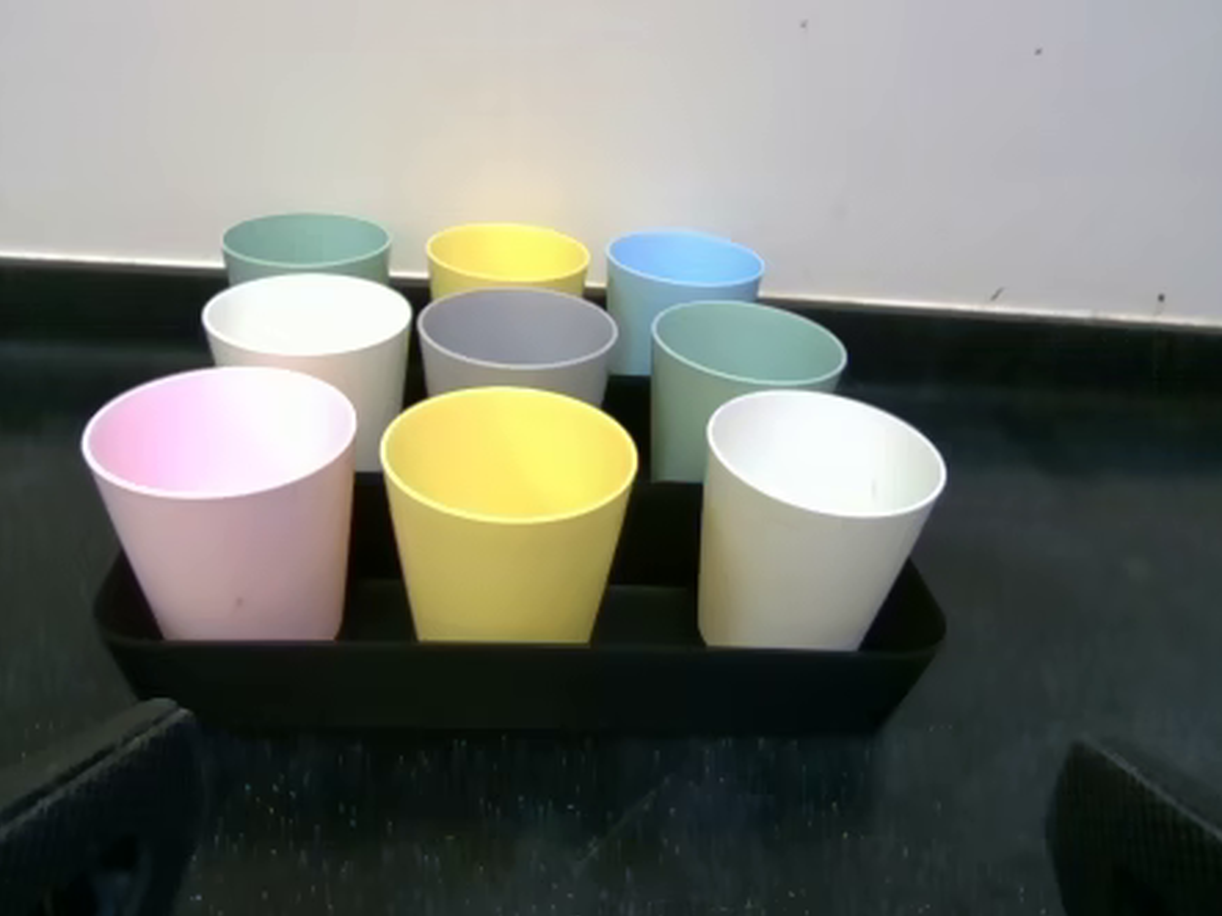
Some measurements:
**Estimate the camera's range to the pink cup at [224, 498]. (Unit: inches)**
about 9.0in

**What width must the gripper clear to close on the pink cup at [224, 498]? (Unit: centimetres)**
about 6.4cm

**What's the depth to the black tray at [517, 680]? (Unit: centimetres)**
about 26.5cm

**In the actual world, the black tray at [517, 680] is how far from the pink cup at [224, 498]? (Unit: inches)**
about 3.8in

